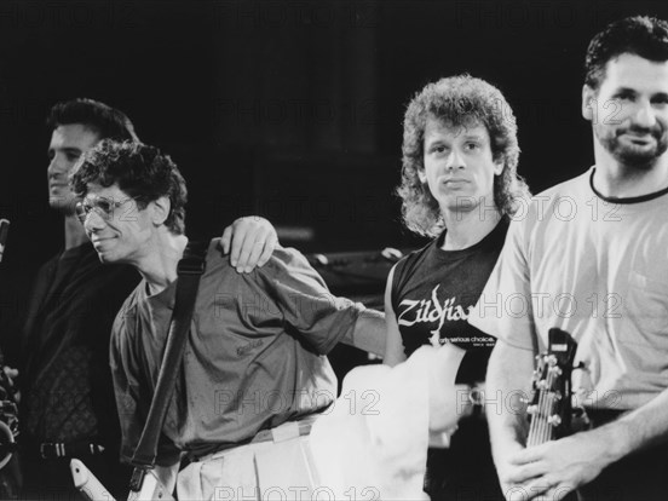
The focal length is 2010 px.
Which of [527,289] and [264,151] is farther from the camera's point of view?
[264,151]

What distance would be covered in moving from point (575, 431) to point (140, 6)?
119 inches

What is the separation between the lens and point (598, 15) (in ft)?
23.3

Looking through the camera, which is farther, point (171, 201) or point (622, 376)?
point (171, 201)

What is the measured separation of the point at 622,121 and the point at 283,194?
176 cm

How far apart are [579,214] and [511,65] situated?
868 mm

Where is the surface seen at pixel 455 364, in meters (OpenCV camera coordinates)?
(0.41, 0.39, 6.85)

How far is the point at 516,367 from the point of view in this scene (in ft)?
21.6

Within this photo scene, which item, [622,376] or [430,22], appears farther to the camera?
[430,22]

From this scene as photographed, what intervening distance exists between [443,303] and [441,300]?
0.5 inches

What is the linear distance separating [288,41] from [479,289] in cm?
165

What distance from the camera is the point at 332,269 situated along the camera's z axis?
24.9 ft

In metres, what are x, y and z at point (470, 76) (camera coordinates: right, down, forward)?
(0.49, -0.62, 7.22)

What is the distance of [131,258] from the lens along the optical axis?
25.2 feet

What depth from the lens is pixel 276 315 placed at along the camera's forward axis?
734 cm

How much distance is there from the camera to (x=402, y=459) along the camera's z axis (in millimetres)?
6985

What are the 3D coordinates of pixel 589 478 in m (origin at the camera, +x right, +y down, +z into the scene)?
(0.80, 0.71, 6.30)

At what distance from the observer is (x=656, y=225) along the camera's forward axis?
20.6 feet

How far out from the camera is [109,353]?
26.0ft

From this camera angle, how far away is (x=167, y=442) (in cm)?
750

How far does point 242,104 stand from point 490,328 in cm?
180
